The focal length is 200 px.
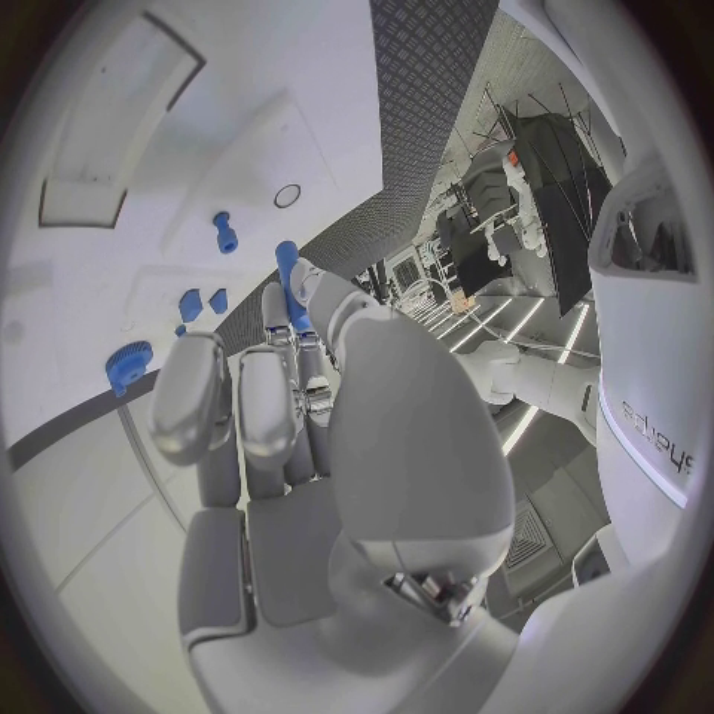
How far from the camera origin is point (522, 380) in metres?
0.329

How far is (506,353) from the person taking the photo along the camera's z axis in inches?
13.72

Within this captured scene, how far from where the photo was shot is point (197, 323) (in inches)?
8.46

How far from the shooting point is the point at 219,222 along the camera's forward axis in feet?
0.337

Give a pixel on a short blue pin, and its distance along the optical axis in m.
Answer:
[225,232], 0.104 m
